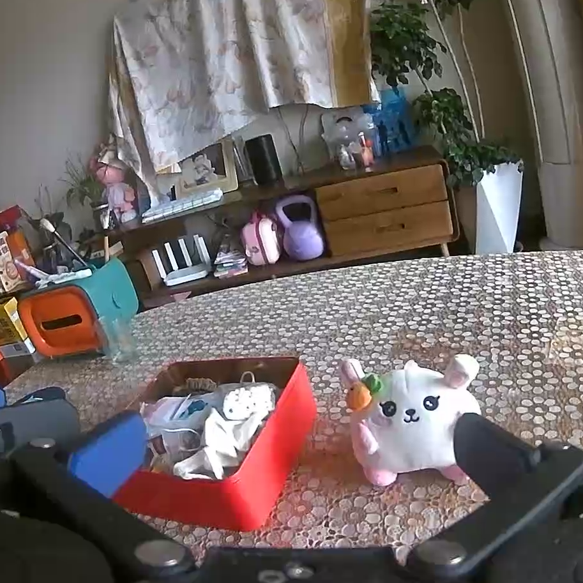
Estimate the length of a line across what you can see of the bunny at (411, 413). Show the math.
True size ≈ 8.9 cm
Edges: (409, 360), (414, 472)
Apparent size = √((414 - 409)² + (472 - 360)²) = 112 px
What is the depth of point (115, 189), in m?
2.132
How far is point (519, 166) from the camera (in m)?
1.570
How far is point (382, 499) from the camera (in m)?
0.362
